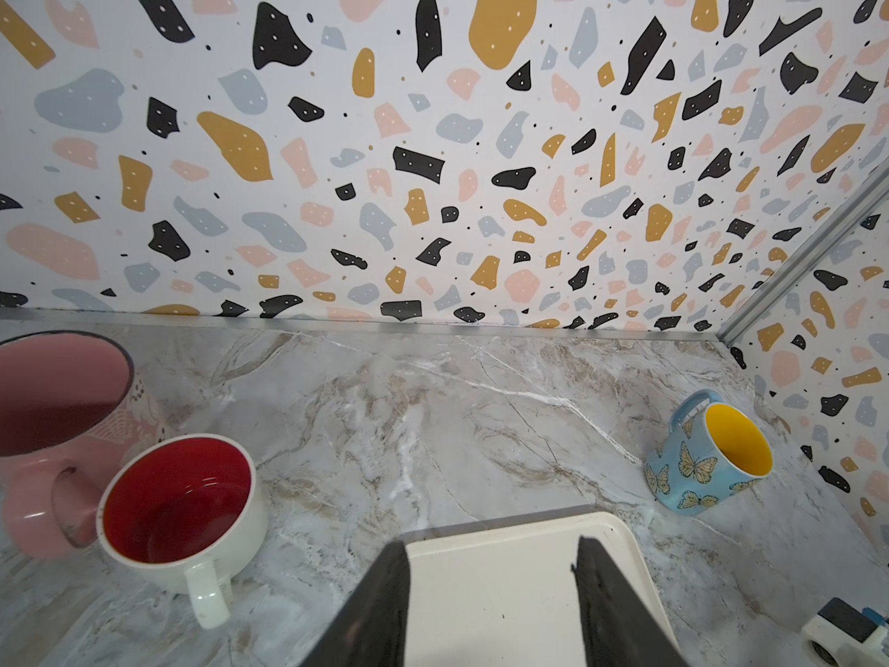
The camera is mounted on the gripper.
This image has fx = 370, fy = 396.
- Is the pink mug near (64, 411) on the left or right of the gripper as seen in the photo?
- left
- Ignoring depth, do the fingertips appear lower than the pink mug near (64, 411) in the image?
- yes
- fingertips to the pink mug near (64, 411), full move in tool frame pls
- left by 31.6cm; down by 7.4cm; forward by 16.2cm
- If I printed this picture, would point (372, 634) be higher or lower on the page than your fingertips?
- lower
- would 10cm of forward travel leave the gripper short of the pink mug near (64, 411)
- yes
